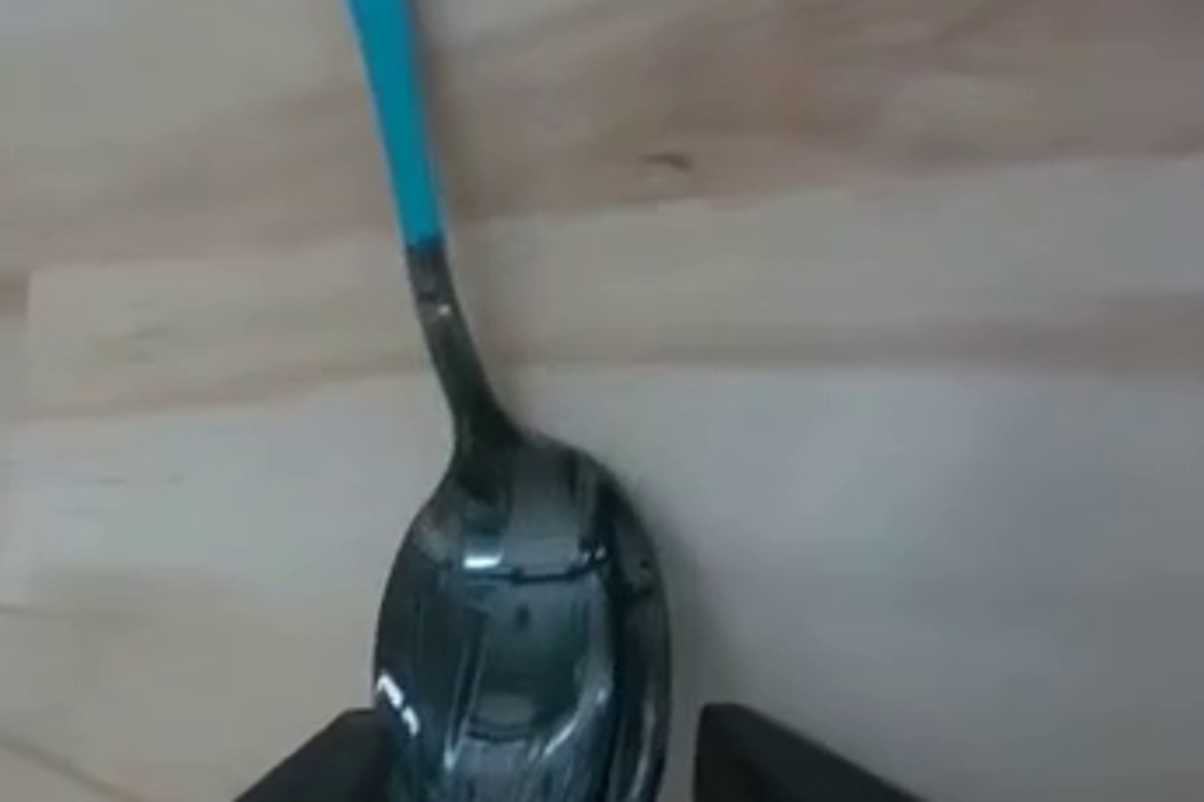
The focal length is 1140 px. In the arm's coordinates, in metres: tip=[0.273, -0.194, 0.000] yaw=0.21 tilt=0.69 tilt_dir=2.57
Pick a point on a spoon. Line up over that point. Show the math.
Spoon: pixel (523, 611)
Going straight down, the gripper lands at: (548, 748)
Gap right in the picture ≈ -0.002 m
Gap up in the picture ≈ 0.013 m
Picture right, in the arm's axes = (cos(yaw), sin(yaw)) = (cos(0.21), sin(0.21)) = (0.978, 0.208)
Picture up, in the arm's axes = (-sin(yaw), cos(yaw)) = (-0.208, 0.978)
Move = gap right * picture right + gap up * picture up = -0.002 * (0.978, 0.208) + 0.013 * (-0.208, 0.978) = (-0.005, 0.012) m
New position = tip + move = (0.273, -0.194) + (-0.005, 0.012) = (0.268, -0.182) m
Length of the move = sqrt((-0.005)^2 + 0.012^2) = 0.013 m
Lined up before moving (within 0.02 m)? 0.013 < 0.02, so yes
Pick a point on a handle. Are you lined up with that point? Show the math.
Handle: pixel (390, 26)
Going straight down, the gripper lands at: (548, 748)
Gap right in the picture ≈ -0.024 m
Gap up in the picture ≈ 0.084 m
Picture right, in the arm's axes = (cos(yaw), sin(yaw)) = (cos(0.21), sin(0.21)) = (0.978, 0.208)
Picture up, in the arm's axes = (-sin(yaw), cos(yaw)) = (-0.208, 0.978)
Move = gap right * picture right + gap up * picture up = -0.024 * (0.978, 0.208) + 0.084 * (-0.208, 0.978) = (-0.041, 0.077) m
New position = tip + move = (0.273, -0.194) + (-0.041, 0.077) = (0.232, -0.117) m
Length of the move = sqrt((-0.041)^2 + 0.077^2) = 0.087 m
Lined up (within 0.02 m)? 0.087 >= 0.02, so no
